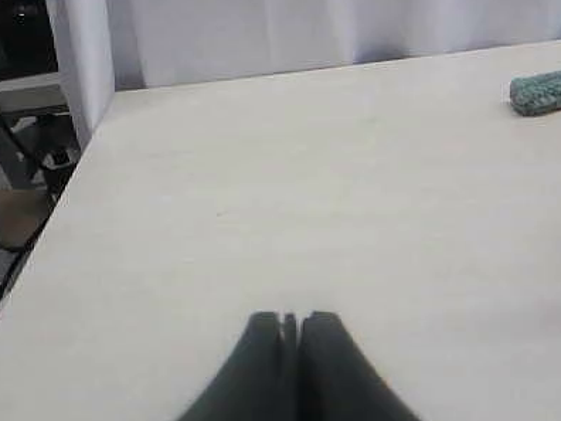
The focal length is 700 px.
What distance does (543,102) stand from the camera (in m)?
0.532

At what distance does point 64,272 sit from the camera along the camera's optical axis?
0.447 meters

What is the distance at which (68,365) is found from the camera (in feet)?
1.230

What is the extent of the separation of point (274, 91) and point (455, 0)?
0.183m

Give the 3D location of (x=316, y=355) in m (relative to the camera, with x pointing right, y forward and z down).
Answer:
(0.005, 0.099, 0.020)

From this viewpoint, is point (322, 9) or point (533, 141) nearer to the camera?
point (533, 141)

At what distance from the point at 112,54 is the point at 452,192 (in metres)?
0.364

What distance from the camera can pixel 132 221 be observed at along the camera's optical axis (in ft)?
1.599

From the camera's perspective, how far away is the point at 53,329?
0.402 meters

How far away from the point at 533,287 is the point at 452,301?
0.145ft

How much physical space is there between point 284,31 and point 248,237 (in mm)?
268

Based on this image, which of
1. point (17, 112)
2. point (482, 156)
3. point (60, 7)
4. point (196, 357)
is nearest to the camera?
point (196, 357)

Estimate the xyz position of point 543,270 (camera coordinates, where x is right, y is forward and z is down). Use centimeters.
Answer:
(14.6, 38.4, 3.3)

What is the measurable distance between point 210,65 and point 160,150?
133mm

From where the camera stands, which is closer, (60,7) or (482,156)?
(482,156)

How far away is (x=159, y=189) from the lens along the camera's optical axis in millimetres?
520

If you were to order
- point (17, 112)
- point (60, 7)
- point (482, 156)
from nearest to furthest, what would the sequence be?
point (482, 156) → point (60, 7) → point (17, 112)

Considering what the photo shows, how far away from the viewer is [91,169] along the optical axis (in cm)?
56.1

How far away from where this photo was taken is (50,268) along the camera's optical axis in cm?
45.4

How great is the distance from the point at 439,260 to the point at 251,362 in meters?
0.323

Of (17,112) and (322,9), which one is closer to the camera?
(322,9)

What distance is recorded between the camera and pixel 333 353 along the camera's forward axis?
99mm

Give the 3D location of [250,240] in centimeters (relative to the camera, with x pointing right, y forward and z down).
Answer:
(-1.9, 44.8, 1.9)
